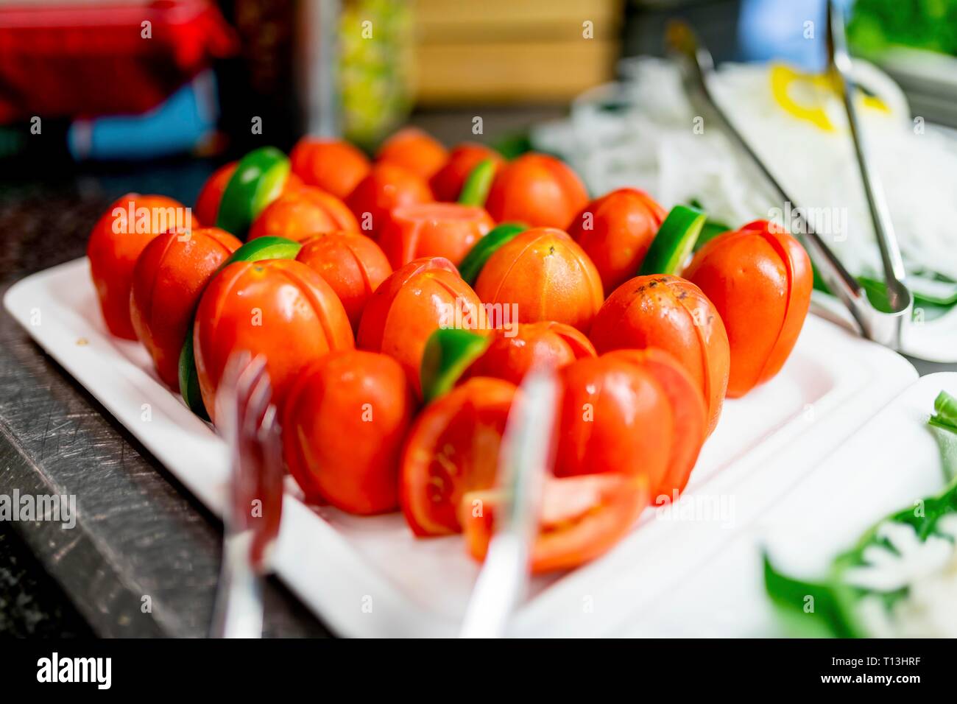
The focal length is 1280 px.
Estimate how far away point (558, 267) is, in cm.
45.4
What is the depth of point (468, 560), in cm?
39.5
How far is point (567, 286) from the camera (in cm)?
45.5
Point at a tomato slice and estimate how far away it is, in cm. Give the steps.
Position in the image: (564, 518)
Edge pixels: (465, 534), (647, 505)
Apparent span = sqrt((647 - 465)^2 + (534 - 505)^2) = 184 px
Physical span: about 5.5 cm
Distance from the camera = focal length * physical span / apparent span = 1280 * 5.5 / 184 = 38.3 cm
